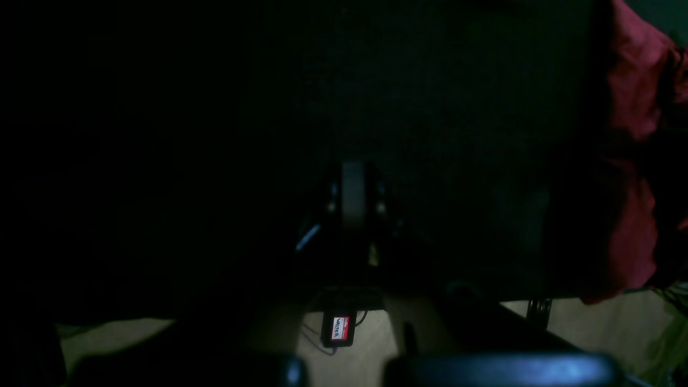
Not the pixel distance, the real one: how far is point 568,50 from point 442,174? ~13.4cm
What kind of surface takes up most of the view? It is a very dark, flat surface, with a paler floor visible past its edge.
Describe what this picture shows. A dim view over a dark surface shows a crumpled red cloth on the right, shadowy gripper parts in the middle, and a small black device with a red and white label near the bottom.
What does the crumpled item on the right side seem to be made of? Soft fabric
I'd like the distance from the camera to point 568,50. ~20.5cm
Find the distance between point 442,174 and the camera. ~18.4cm
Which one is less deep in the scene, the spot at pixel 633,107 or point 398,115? point 398,115
